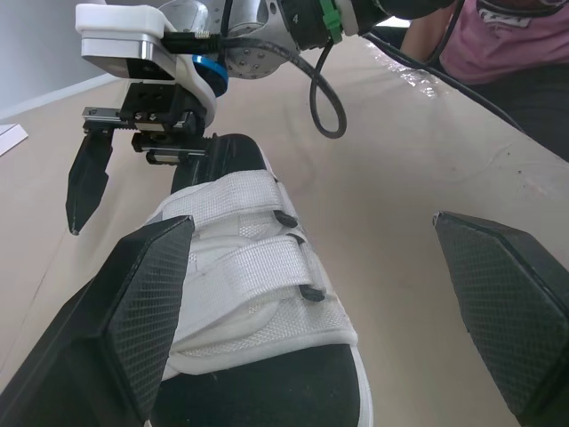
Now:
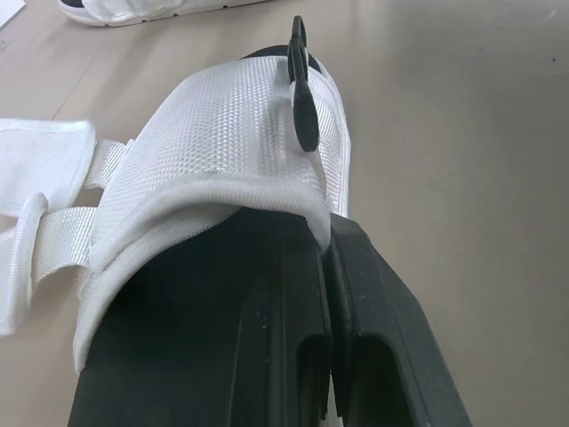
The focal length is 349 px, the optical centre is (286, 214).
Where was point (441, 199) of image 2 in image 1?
[408, 293]
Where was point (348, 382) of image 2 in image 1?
on the gripper
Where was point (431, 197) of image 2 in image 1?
[400, 293]
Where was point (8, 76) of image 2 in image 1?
out of view
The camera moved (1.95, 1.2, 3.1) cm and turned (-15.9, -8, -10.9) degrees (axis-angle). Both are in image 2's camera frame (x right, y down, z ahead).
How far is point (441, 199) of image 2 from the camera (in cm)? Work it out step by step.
Match in image 1: (408, 293)
Lens distortion: small
Without the rotation = (408, 293) rotated by (15.9, 8, 10.9) degrees = (452, 224)
Shift in y = 224 - 199 = 25 px
Pixels from centre = 224 - 214 = 10 px
Depth = (focal length · move down - pixels from centre · move ahead) / shift = (349 · 1.2 - 10 · 3.1) / 25 = (418.8 - 31) / 25 = 387.8 / 25 = 15.5 cm
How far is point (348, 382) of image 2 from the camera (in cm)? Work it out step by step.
Match in image 1: it moves with the camera, so can't triangulate
Estimated depth ≈ 6.2 cm
